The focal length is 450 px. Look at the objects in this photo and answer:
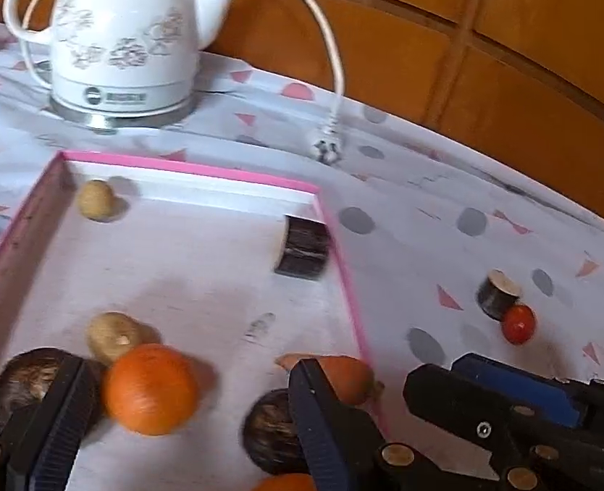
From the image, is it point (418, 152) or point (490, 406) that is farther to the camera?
point (418, 152)

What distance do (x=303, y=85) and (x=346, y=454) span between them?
1.460 feet

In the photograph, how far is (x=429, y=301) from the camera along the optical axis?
30.6cm

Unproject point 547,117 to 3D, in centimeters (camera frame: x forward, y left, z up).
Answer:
(49.4, -32.5, 15.7)

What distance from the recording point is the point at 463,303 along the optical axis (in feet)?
1.053

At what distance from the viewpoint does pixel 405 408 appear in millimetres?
226

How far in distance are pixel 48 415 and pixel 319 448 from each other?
0.195 feet

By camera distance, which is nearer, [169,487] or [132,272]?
[169,487]

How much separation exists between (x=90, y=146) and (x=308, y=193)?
17.7cm

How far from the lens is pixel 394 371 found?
0.243m

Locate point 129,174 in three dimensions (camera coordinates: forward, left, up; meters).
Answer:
(0.285, 0.116, 0.049)

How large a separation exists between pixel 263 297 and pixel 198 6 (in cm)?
28.0

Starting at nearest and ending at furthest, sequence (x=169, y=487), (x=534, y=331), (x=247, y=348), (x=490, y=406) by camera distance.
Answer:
(x=490, y=406), (x=169, y=487), (x=247, y=348), (x=534, y=331)

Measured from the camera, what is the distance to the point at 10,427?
0.235ft

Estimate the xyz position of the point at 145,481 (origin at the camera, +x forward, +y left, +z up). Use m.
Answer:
(0.153, 0.058, -0.096)

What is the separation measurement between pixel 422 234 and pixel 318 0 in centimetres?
28.6

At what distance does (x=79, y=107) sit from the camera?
0.354 metres

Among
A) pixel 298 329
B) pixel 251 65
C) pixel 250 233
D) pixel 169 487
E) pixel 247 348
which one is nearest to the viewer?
pixel 169 487

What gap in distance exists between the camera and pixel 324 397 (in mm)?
102

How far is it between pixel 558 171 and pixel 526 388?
49.0cm

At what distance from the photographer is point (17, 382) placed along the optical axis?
14.0 centimetres

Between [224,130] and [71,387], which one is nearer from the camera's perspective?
[71,387]

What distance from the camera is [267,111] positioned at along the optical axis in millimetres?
469
